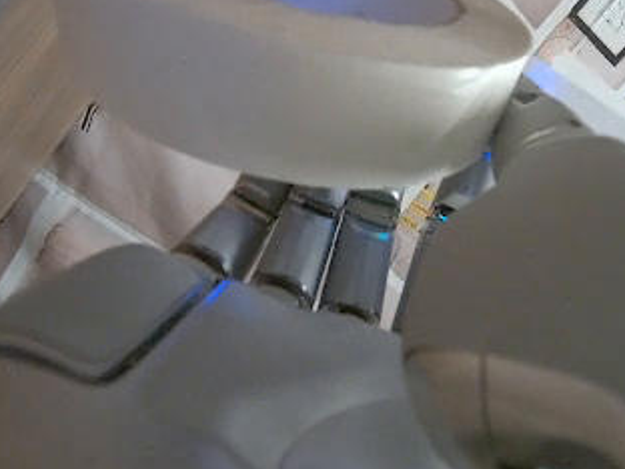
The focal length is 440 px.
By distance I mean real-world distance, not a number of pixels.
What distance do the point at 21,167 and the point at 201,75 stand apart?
1.732 ft

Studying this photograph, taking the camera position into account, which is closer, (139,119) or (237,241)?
(139,119)

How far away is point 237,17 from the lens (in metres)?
0.071

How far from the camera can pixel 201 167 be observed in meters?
0.586

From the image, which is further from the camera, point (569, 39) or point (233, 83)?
point (569, 39)

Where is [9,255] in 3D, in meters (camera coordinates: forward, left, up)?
(0.627, 0.380, -0.022)

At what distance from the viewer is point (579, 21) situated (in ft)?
1.694

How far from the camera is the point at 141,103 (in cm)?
8.3

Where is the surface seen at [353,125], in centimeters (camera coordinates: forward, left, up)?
(7.7, -0.8, 1.8)

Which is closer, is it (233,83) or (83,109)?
(233,83)

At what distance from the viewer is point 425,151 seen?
3.29 inches

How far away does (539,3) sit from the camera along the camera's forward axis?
1.676ft

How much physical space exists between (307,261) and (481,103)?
5.8 centimetres

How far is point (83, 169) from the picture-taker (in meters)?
0.589

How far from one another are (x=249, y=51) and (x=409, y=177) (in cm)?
3.7

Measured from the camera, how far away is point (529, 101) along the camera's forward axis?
0.313ft

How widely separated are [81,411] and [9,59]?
367 mm

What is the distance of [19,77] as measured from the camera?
37.1cm

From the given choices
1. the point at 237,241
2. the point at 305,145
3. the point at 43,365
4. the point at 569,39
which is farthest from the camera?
the point at 569,39

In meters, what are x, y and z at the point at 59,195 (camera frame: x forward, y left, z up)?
(0.599, 0.309, 0.047)

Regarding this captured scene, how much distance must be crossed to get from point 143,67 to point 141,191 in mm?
551

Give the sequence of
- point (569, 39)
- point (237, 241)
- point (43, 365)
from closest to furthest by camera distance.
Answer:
1. point (43, 365)
2. point (237, 241)
3. point (569, 39)

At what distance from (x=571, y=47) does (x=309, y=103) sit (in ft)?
1.973
